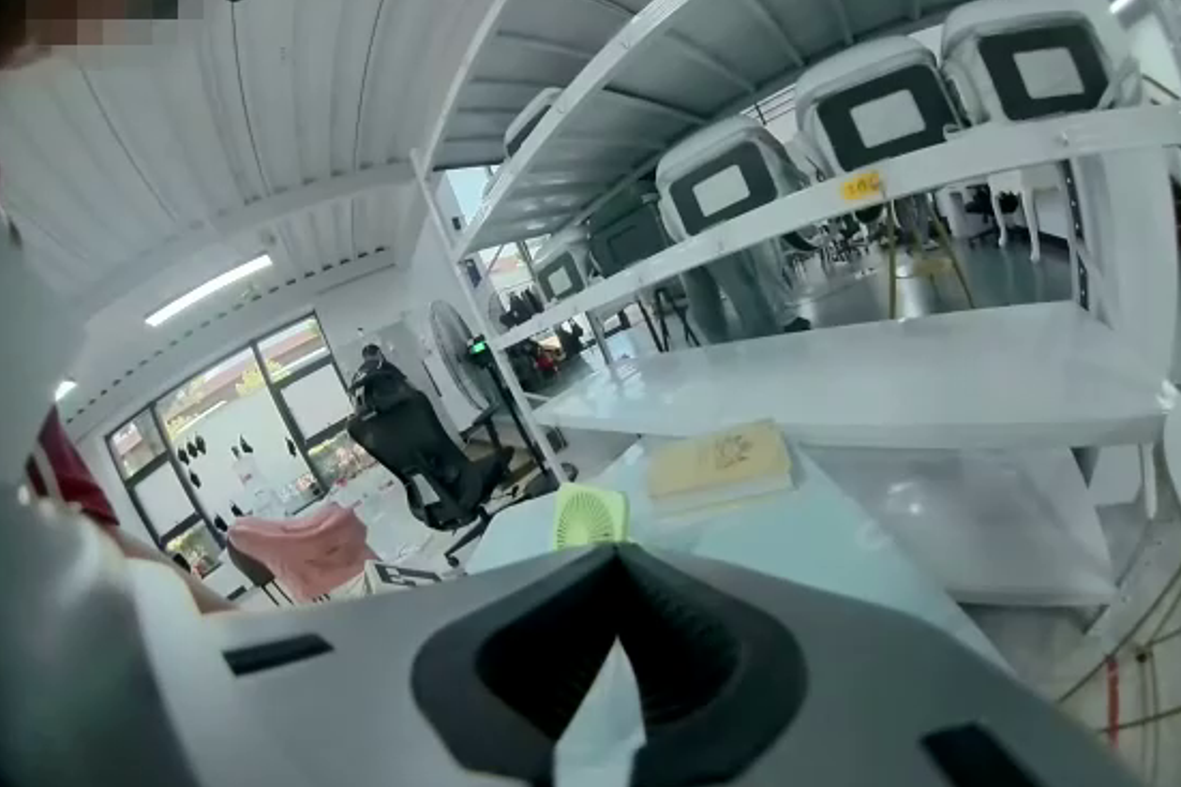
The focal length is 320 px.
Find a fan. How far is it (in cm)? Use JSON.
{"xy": [592, 515], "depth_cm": 37.7}
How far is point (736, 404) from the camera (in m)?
0.778
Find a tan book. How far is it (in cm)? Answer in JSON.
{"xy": [740, 462], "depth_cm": 45.7}
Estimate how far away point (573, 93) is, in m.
0.552
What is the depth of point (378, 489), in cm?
291.8
